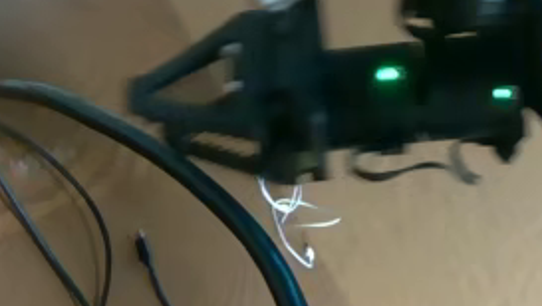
From the camera, how far is pixel <332, 2>? I need it in cm.
about 94.5 cm
If I'm looking through this camera, how far away is pixel <360, 12>? I need it in cm.
about 93.7 cm
How far is pixel <539, 183> from where the picture was taken? I need it in cm.
about 91.2 cm
